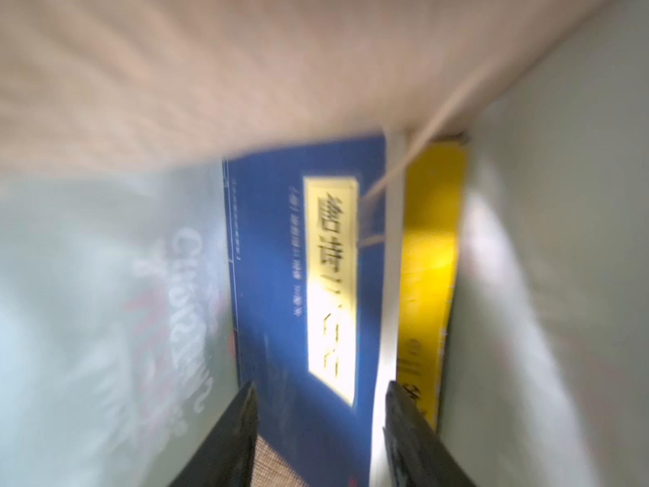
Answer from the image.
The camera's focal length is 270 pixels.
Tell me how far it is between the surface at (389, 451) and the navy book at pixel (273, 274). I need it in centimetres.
9.4 cm
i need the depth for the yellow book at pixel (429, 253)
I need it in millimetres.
151 mm
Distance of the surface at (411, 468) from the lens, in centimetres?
7.1 cm
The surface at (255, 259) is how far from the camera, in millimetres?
163 mm
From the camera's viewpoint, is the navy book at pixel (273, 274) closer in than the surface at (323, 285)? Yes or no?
no
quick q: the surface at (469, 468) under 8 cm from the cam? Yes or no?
no
